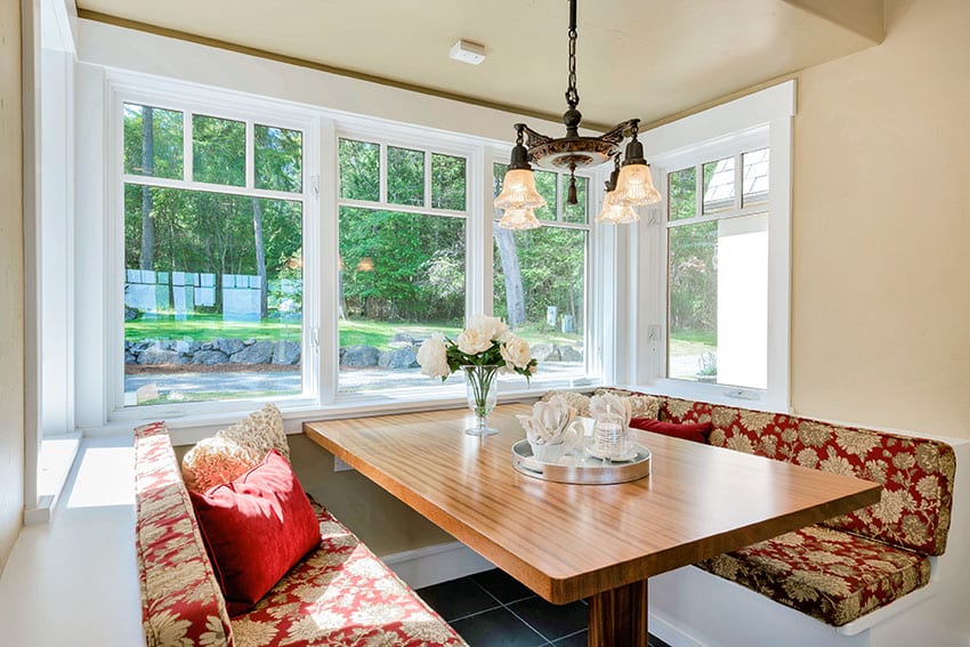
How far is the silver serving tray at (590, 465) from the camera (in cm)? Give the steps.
Edges: (512, 460), (651, 467)
Physical size ≈ 39.2 cm
Size in the image = √((651 − 512)² + (467 − 460)²) = 139 px
Focal length ≈ 570 px
Depth = focal length × physical size ÷ size in the image = 570 × 39.2 ÷ 139 = 160.7 cm
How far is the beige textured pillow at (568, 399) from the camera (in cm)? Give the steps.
Edges: (543, 395), (589, 414)
Physical size ≈ 25.8 cm
Size in the image = √((589 − 543)² + (414 − 395)²) = 50 px
Depth = focal length × physical size ÷ size in the image = 570 × 25.8 ÷ 50 = 294.1 cm
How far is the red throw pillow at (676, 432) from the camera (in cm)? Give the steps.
Edges: (629, 426), (711, 432)
Physical size ≈ 38.0 cm
Size in the image = √((711 − 629)² + (432 − 426)²) = 82 px
Depth = focal length × physical size ÷ size in the image = 570 × 38.0 ÷ 82 = 264.1 cm
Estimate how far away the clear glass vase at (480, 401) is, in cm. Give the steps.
Edges: (480, 366), (480, 436)
Physical size ≈ 27.4 cm
Size in the image = 436 − 366 = 70 px
Depth = focal length × physical size ÷ size in the image = 570 × 27.4 ÷ 70 = 223.1 cm
